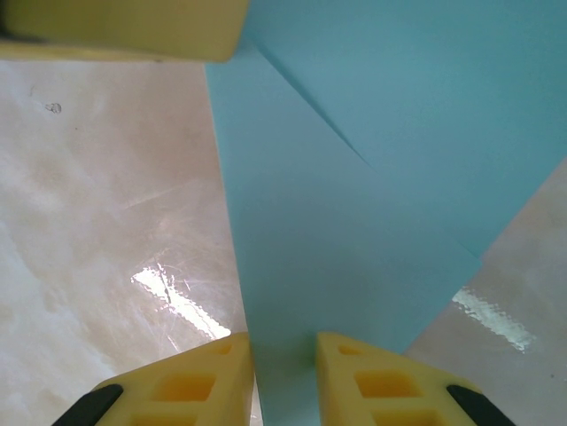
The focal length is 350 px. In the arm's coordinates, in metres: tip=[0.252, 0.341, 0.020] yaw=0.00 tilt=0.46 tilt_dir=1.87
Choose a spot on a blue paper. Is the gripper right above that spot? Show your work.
Blue paper: at (335, 256)
Spot straight below the gripper: (291, 334)
Error right in the image ~ 0.013 m
Error up in the image ~ 0.024 m
Image right, in the arm's axes = (cos(yaw), sin(yaw)) = (cos(0.00), sin(0.00)) = (1.000, 0.000)
Image up, in the arm's axes = (-sin(yaw), cos(yaw)) = (0.000, 1.000)
Move = error right * image right + error up * image up = 0.013 * (1.000, 0.000) + 0.024 * (0.000, 1.000) = (0.013, 0.024) m
Goal = tip + move = (0.252, 0.341) + (0.013, 0.024) = (0.265, 0.365) m
Length of the move = sqrt(0.013**2 + 0.024**2) = 0.027 m
Lined up (within 0.02 m)? 0.027 >= 0.02, so no
